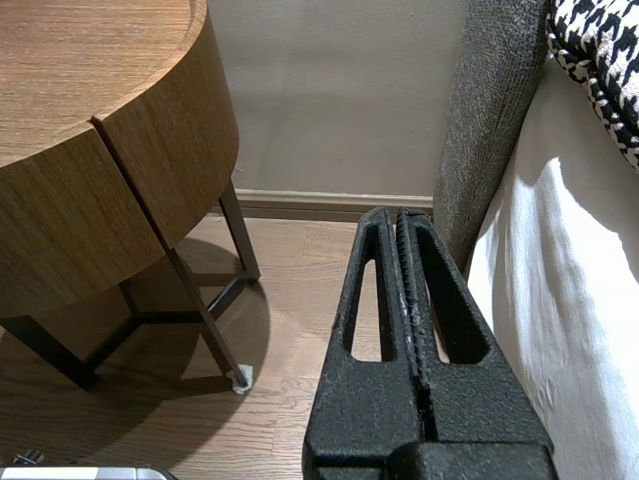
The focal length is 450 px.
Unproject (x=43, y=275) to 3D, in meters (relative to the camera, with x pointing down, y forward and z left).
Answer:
(0.026, 0.344, 0.208)

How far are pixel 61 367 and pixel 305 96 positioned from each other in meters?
0.60

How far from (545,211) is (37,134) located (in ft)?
1.14

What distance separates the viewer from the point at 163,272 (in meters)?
0.94

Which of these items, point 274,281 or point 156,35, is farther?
point 274,281

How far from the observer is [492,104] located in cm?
34.0

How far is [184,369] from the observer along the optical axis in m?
0.83

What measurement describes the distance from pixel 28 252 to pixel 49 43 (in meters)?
0.20

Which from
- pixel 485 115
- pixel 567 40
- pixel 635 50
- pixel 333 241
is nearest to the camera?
pixel 635 50

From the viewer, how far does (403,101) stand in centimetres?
65.9

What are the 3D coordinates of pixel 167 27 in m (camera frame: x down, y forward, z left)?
(-0.200, 0.422, 0.143)

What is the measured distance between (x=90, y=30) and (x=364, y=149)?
0.45 metres

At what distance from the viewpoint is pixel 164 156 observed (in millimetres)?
360

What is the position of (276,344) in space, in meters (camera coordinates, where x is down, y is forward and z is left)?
(0.199, 0.851, 0.082)

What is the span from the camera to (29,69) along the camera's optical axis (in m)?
0.37

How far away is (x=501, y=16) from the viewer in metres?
0.32

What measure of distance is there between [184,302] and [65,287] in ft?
1.79

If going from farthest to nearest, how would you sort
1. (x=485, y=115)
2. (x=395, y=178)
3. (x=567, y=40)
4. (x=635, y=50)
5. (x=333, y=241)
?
(x=333, y=241) → (x=395, y=178) → (x=485, y=115) → (x=567, y=40) → (x=635, y=50)

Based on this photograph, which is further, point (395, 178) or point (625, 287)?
point (395, 178)

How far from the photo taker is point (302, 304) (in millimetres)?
905

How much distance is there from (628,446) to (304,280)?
751 millimetres

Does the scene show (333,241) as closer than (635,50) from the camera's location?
No

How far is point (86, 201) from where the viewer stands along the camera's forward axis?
0.33 meters
